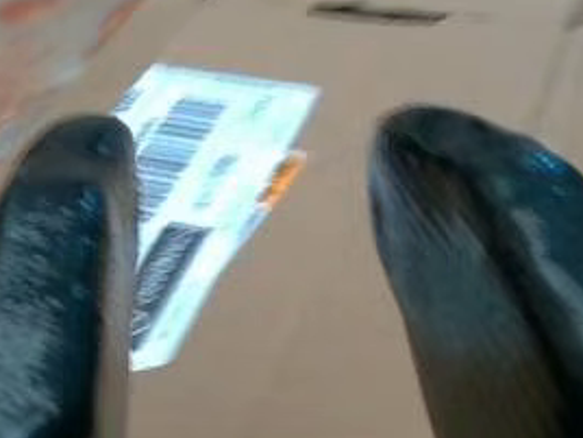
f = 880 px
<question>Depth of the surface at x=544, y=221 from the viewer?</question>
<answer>about 7.1 centimetres</answer>
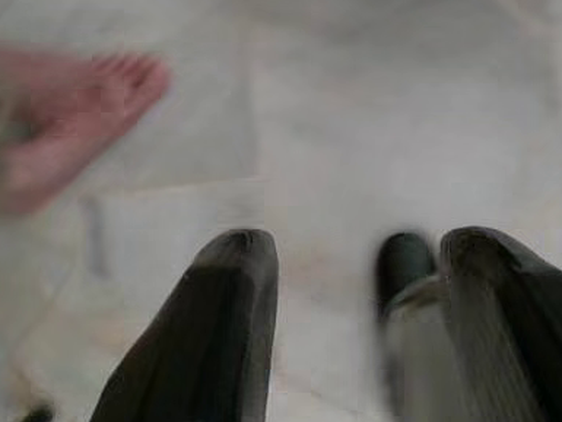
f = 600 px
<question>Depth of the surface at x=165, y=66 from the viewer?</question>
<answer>about 70.0 centimetres</answer>
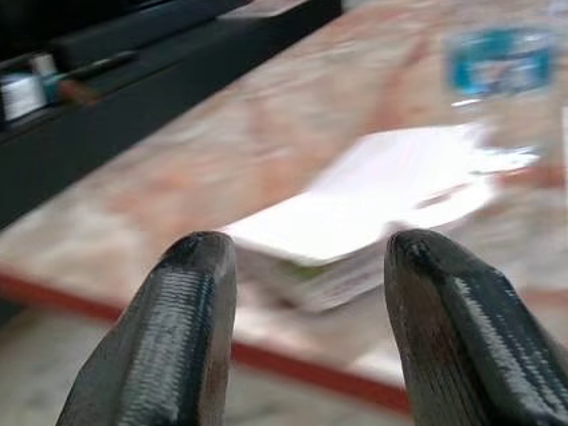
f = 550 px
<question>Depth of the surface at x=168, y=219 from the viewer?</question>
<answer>about 30.4 centimetres</answer>
